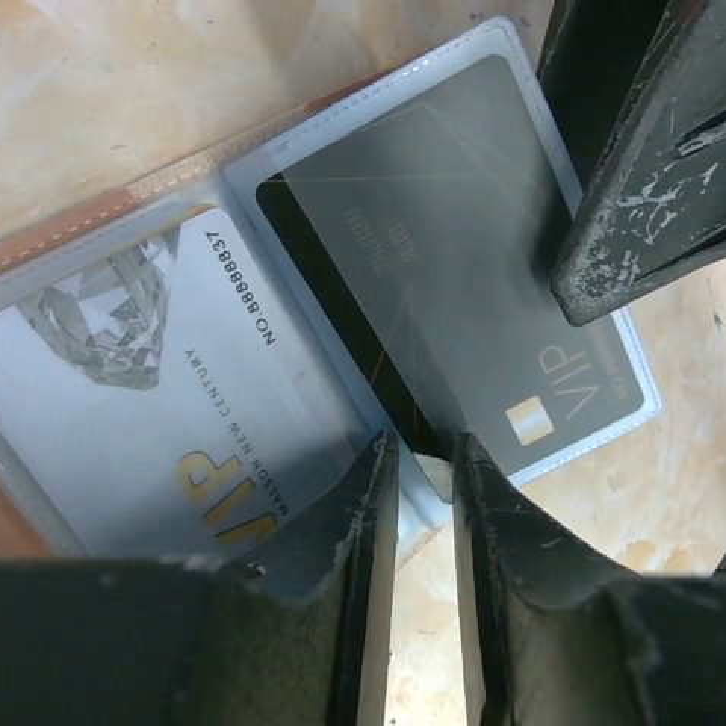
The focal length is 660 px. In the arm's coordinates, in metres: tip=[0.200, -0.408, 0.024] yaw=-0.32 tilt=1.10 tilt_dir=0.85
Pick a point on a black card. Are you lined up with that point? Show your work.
Black card: pixel (419, 212)
Where the gripper would land if lowered straight down: (422, 448)
Gap right in the picture ≈ -0.010 m
Gap up in the picture ≈ 0.049 m
Picture right, in the arm's axes = (cos(yaw), sin(yaw)) = (cos(-0.32), sin(-0.32)) = (0.949, -0.315)
Picture up, in the arm's axes = (-sin(yaw), cos(yaw)) = (0.315, 0.949)
Move = gap right × picture right + gap up × picture up = -0.010 × (0.949, -0.315) + 0.049 × (0.315, 0.949) = (0.006, 0.050) m
Target = tip + move = (0.200, -0.408) + (0.006, 0.050) = (0.206, -0.358) m
Distance to move = √(0.006² + 0.050²) = 0.050 m
Lined up (within 0.02 m)? 0.050 ≥ 0.02, so no
